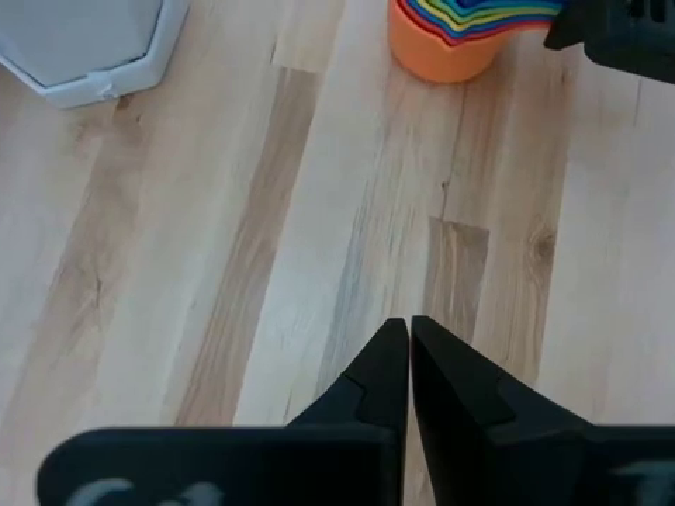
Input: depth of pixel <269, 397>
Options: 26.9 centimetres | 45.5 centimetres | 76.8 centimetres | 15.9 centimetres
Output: 26.9 centimetres
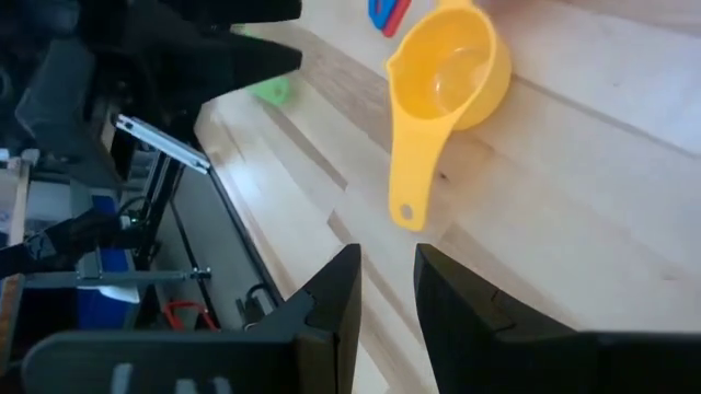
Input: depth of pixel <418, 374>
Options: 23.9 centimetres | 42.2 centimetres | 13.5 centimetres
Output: 23.9 centimetres
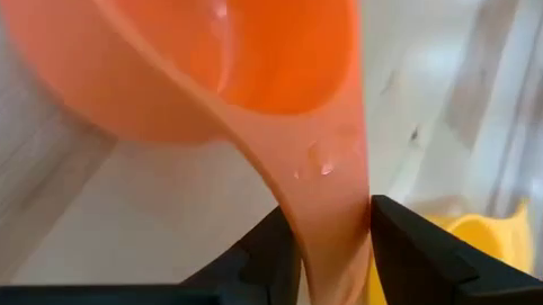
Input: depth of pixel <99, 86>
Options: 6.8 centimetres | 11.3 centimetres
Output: 11.3 centimetres
